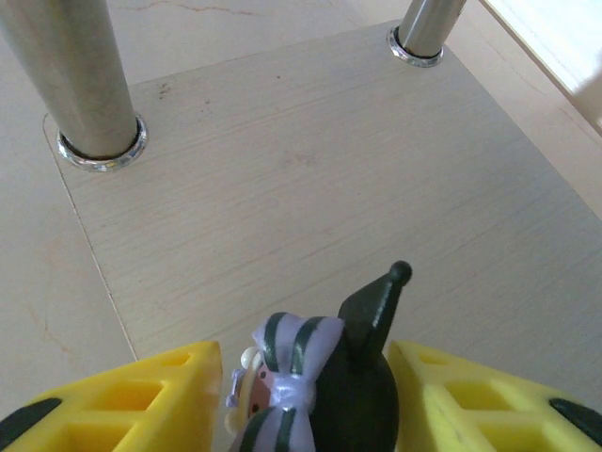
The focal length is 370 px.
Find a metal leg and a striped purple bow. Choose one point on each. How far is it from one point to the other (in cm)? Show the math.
Metal leg: pixel (61, 40), depth ≈ 8.9 cm
Striped purple bow: pixel (295, 346), depth ≈ 6.6 cm
Offset across the image ≈ 8.8 cm
Depth offset = 8.9 - 6.6 = 2.3 cm
Total distance = √(offset across the image² + depth offset²) = √(8.8² + 2.3²) = 9.1 cm
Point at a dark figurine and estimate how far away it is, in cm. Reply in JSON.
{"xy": [314, 388], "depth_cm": 6.5}
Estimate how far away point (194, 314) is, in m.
0.118
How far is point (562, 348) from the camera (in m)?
0.138
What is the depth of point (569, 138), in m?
0.288
